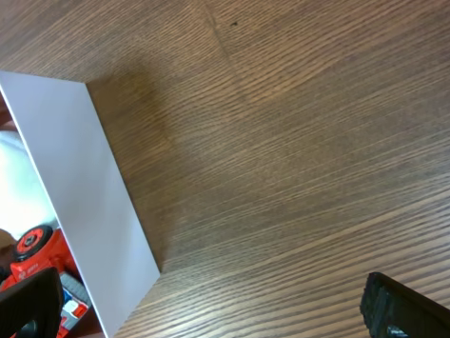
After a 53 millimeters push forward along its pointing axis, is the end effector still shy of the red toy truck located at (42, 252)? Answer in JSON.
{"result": true}
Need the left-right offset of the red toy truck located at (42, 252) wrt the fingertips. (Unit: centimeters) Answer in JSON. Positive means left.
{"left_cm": 13.0}
